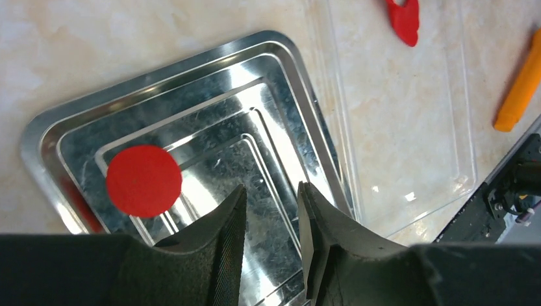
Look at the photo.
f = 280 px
**Question:** How far from the camera would you say the spot at (293, 262) is?
**Answer:** ~12.8 inches

**Question:** How far away from the viewer does the spot at (229, 169) sit?
**Answer:** ~11.2 inches

**Question:** Please report the distance between the lens and the spot at (21, 212).
**Answer:** ~8.6 inches

**Question:** distance camera the spot at (500, 183)
**Answer:** ~19.3 inches

**Question:** Let me know whether the spot at (488, 145) is farther from the camera than 10 inches.
**Answer:** Yes

**Question:** Can you measure the spot at (240, 22) to the spot at (293, 262)?
**Answer:** ~10.5 inches

